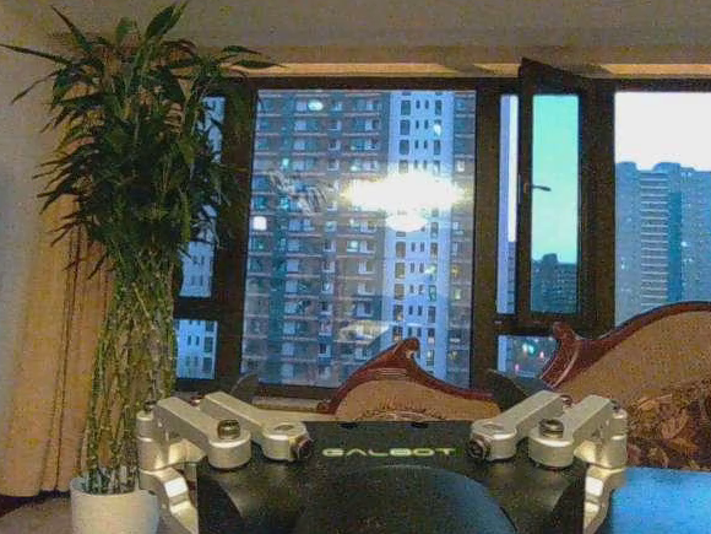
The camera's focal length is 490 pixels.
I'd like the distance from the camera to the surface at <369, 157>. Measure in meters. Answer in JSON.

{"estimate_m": 2.63}

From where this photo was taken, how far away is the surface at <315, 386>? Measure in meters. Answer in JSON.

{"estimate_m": 2.57}

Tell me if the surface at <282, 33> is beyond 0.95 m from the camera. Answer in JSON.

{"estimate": true}

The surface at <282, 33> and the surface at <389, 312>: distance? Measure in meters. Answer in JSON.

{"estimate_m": 1.45}

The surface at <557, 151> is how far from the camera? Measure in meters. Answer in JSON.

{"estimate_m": 2.51}

